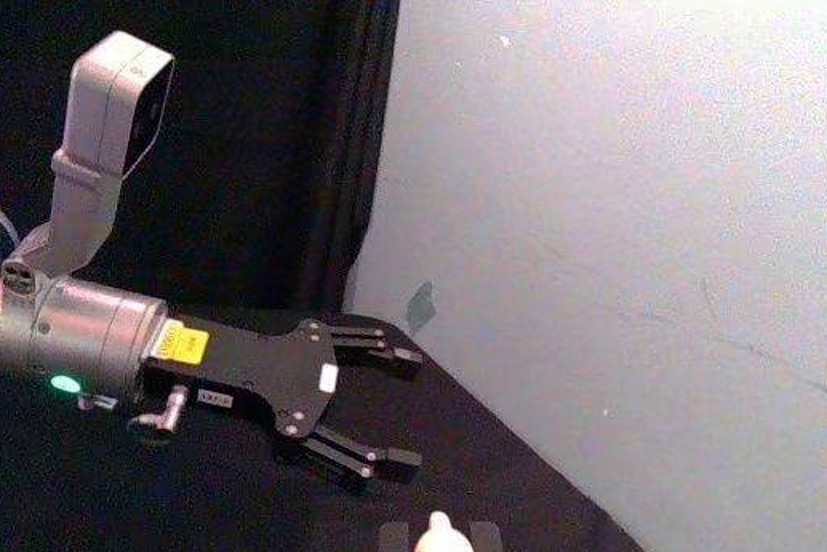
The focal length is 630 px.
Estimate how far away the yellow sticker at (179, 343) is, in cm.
32.9
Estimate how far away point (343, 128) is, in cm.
90.5
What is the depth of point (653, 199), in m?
0.50
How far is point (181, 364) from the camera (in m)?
0.32
